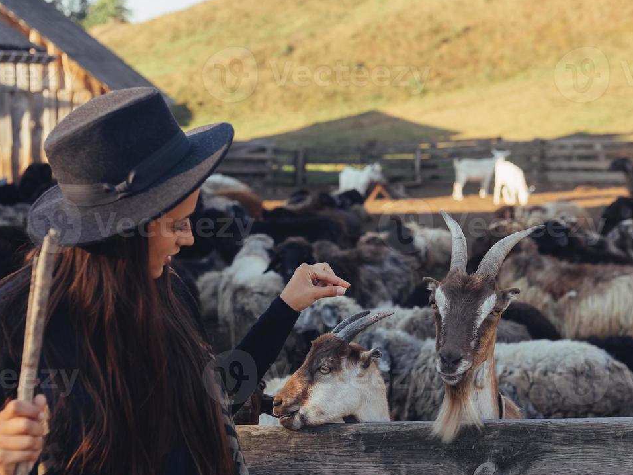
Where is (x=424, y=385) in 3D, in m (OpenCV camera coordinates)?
(0.81, 1.11, 5.71)

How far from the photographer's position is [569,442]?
282 cm

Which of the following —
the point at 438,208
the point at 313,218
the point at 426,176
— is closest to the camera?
the point at 313,218

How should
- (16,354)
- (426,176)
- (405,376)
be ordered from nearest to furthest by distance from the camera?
(16,354), (405,376), (426,176)

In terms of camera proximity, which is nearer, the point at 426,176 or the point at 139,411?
the point at 139,411

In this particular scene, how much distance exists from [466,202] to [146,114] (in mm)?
19225

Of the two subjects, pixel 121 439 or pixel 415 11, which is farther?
pixel 415 11

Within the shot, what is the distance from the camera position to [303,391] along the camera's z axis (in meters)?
3.32

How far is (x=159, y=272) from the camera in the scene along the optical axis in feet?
6.60

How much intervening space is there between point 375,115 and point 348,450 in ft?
124

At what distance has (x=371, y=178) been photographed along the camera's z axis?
2101cm

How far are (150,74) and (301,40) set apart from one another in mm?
9941

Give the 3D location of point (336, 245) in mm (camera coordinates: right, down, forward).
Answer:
(292, 125, 11361)

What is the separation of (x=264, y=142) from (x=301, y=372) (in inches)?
978

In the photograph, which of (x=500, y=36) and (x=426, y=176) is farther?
(x=500, y=36)

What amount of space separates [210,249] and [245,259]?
2155 mm

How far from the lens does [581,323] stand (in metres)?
7.99

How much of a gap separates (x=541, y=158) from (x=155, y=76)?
1148 inches

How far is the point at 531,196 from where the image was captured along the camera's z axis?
70.9 feet

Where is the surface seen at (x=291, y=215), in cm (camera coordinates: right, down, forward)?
(-47, -41, 1399)

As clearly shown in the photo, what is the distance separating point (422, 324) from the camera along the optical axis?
7.06 m

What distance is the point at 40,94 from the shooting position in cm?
1660

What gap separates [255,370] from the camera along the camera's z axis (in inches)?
99.5
